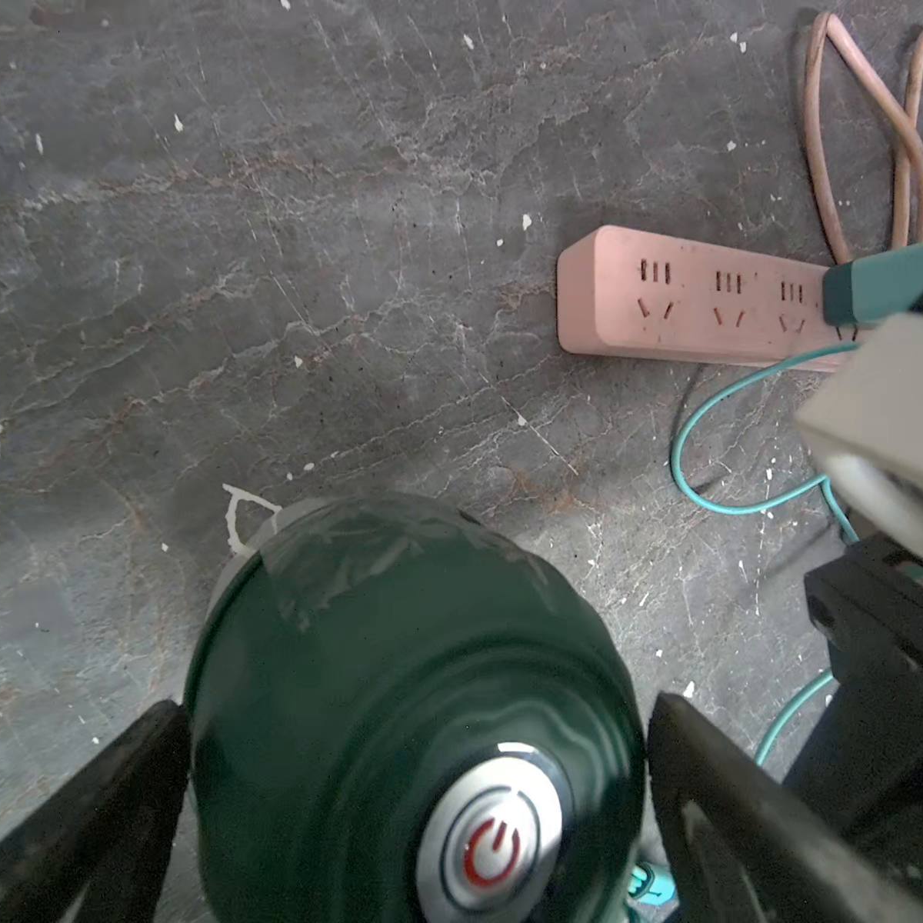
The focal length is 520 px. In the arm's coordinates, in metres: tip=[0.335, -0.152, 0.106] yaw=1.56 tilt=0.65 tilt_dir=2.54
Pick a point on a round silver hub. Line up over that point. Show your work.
Round silver hub: pixel (493, 831)
Spot straight below the gripper: (417, 733)
Error right in the image ~ 0.003 m
Error up in the image ~ -0.005 m
Image right, in the arm's axes = (cos(yaw), sin(yaw)) = (cos(1.56), sin(1.56)) = (0.011, 1.000)
Image up, in the arm's axes = (-sin(yaw), cos(yaw)) = (-1.000, 0.011)
Move = error right * image right + error up * image up = 0.003 * (0.011, 1.000) + (-0.005) * (-1.000, 0.011) = (0.005, 0.003) m
Goal = tip + move = (0.335, -0.152) + (0.005, 0.003) = (0.340, -0.149) m
Length of the move = sqrt(0.005**2 + 0.003**2) = 0.006 m
Lined up before moving (within 0.02 m)? 0.006 < 0.02, so yes
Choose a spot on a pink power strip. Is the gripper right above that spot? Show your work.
Pink power strip: pixel (658, 296)
Spot straight below the gripper: (417, 733)
Error right in the image ~ 0.130 m
Error up in the image ~ 0.110 m
Image right, in the arm's axes = (cos(yaw), sin(yaw)) = (cos(1.56), sin(1.56)) = (0.011, 1.000)
Image up, in the arm's axes = (-sin(yaw), cos(yaw)) = (-1.000, 0.011)
Move = error right * image right + error up * image up = 0.130 * (0.011, 1.000) + 0.110 * (-1.000, 0.011) = (-0.109, 0.131) m
Goal = tip + move = (0.335, -0.152) + (-0.109, 0.131) = (0.226, -0.021) m
Length of the move = sqrt((-0.109)**2 + 0.131**2) = 0.170 m
Lined up (within 0.02 m)? 0.170 >= 0.02, so no
